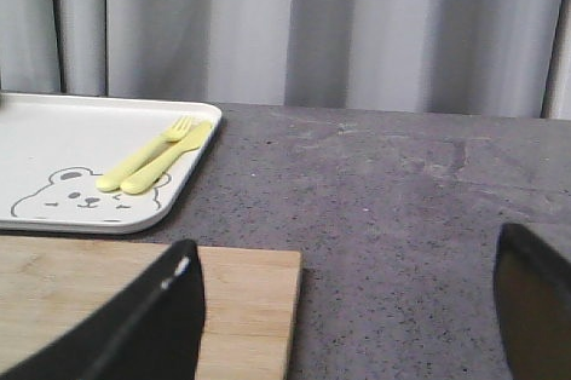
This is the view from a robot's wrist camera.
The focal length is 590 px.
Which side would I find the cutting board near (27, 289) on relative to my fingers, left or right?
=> Left
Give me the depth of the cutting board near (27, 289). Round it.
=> 0.37 m
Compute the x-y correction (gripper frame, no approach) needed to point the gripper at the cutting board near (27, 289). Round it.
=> 0.20 m left; 0.16 m down
